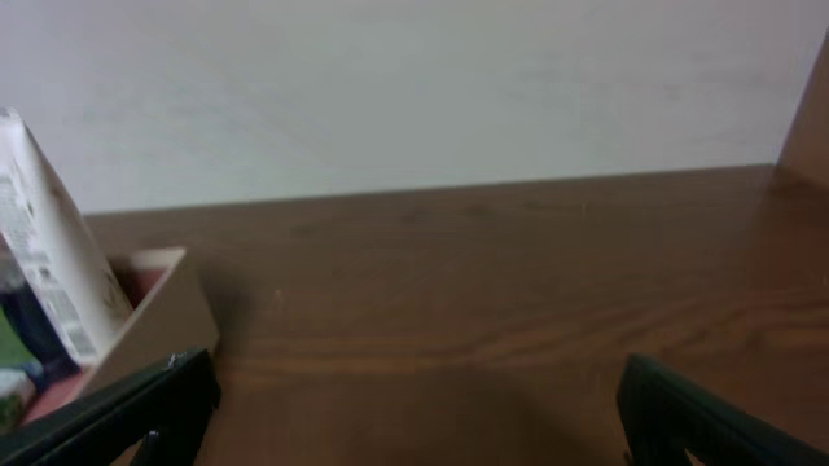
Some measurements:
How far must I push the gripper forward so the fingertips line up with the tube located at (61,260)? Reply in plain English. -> 17 cm ahead.
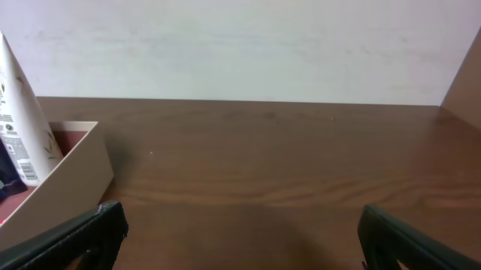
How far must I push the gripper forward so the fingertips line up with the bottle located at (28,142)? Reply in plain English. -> 17 cm ahead.
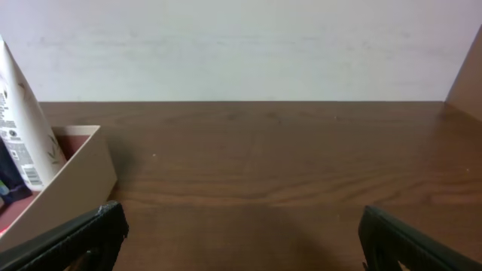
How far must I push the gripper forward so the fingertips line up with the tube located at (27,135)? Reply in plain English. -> 17 cm ahead.
